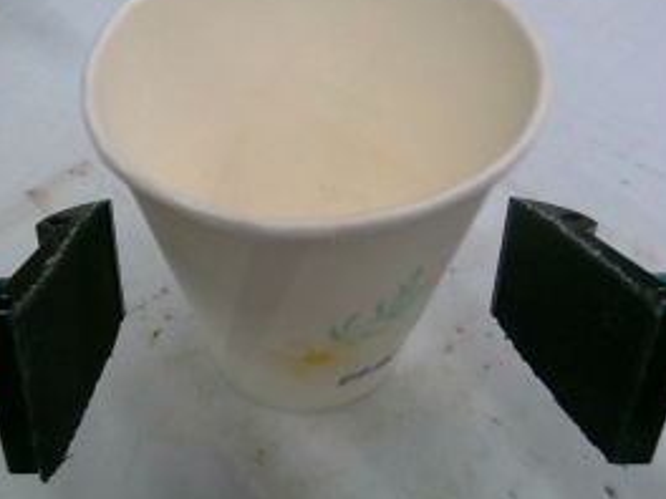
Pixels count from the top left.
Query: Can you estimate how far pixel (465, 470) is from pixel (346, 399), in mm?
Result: about 30mm
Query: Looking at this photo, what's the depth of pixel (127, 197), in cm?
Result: about 17.3cm
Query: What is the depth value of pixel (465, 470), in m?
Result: about 0.127m
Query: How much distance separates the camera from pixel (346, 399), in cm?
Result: about 13.0cm
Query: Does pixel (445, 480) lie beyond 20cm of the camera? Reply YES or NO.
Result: NO
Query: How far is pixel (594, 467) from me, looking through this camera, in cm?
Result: about 12.9cm
